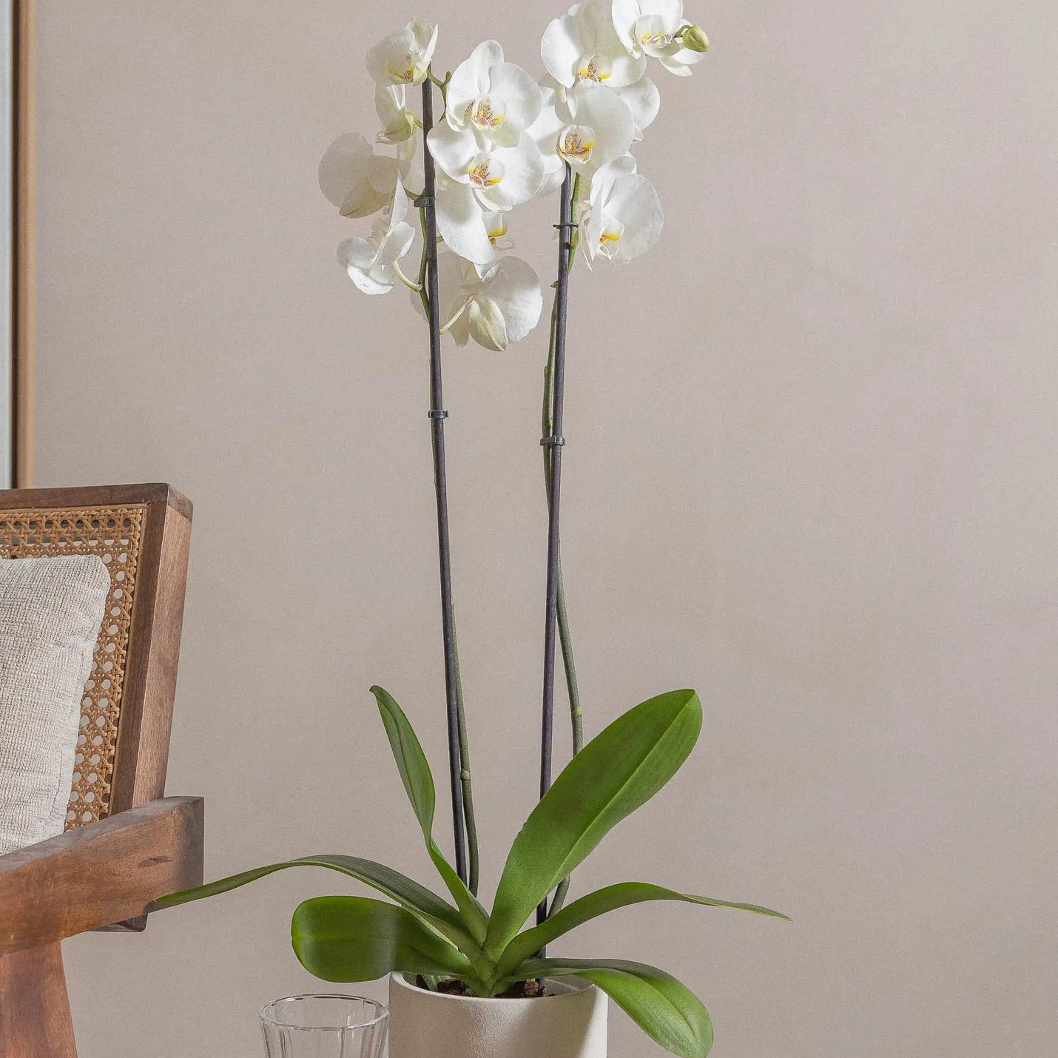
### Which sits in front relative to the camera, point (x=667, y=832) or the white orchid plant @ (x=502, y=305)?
the white orchid plant @ (x=502, y=305)

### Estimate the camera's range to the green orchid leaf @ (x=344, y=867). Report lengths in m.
around 1.300 m

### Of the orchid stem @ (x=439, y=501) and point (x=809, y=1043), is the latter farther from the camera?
yes

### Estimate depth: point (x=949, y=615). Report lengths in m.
around 1.756 m

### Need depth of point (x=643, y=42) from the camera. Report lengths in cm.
around 127.3 cm

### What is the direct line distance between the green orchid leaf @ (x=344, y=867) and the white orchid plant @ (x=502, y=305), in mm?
around 364 mm

